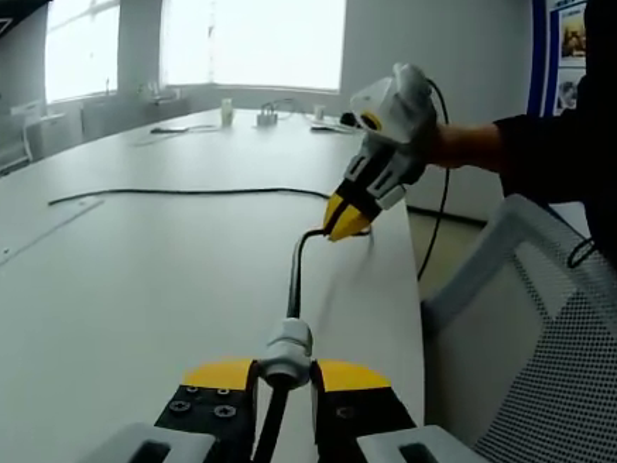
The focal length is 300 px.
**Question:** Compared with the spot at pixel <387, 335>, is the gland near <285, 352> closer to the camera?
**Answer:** yes

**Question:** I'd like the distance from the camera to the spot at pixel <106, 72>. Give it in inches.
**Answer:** approximately 102.2in

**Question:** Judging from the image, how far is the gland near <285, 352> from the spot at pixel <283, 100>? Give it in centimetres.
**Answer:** approximately 250.9cm

